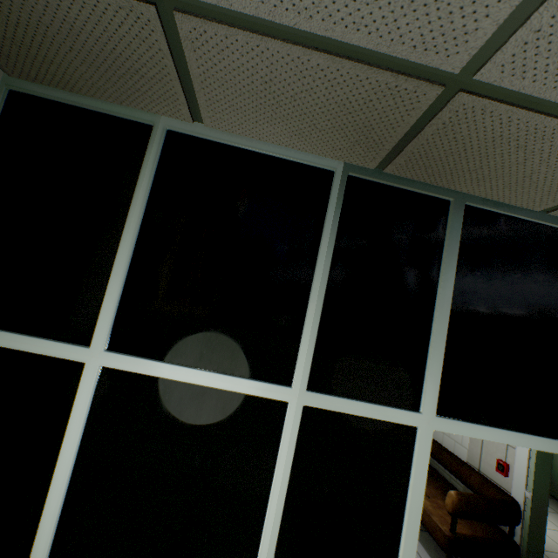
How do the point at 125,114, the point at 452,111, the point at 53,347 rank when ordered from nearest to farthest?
1. the point at 452,111
2. the point at 53,347
3. the point at 125,114

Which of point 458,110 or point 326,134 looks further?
point 326,134

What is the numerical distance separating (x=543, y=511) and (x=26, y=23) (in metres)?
5.46

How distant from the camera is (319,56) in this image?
0.95 metres

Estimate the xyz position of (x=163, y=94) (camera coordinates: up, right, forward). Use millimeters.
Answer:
(865, -542, 1309)

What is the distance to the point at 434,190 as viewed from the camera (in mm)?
1571

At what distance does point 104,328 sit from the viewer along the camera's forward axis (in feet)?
4.41

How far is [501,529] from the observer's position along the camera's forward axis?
3.15 meters

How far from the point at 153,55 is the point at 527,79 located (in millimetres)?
1320

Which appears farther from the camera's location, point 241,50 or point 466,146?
point 466,146

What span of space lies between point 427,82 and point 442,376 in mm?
1366

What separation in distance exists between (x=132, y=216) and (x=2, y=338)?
82 centimetres

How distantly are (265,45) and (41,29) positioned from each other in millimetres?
906

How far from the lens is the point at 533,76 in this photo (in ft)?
2.85

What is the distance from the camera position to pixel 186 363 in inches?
54.8

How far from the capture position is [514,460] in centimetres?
319

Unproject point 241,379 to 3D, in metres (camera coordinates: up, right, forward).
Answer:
(-0.50, -0.18, 1.38)

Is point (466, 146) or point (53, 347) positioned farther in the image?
point (53, 347)

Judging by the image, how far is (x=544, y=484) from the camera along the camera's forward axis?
299cm

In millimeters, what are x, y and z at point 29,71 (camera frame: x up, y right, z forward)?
(1002, -1204, 1345)

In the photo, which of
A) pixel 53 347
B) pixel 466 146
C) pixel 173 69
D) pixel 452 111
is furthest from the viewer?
pixel 53 347

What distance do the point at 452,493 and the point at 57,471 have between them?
140 inches

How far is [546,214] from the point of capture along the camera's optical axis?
1.62m
